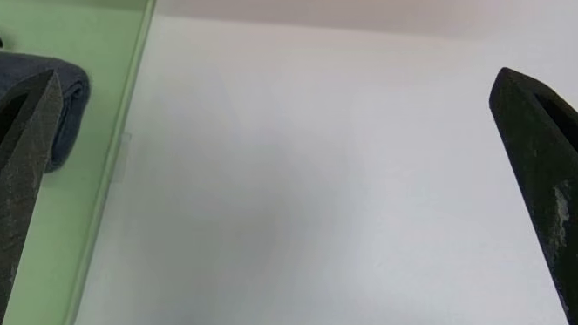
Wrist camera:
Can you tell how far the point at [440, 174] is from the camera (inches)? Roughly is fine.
Its depth is about 13 in.

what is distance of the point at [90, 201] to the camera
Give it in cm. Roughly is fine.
About 32 cm from the camera.

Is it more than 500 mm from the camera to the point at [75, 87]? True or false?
False.

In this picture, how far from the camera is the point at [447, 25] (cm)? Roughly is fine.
Maybe 36 cm.

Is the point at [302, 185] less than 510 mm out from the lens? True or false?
True.

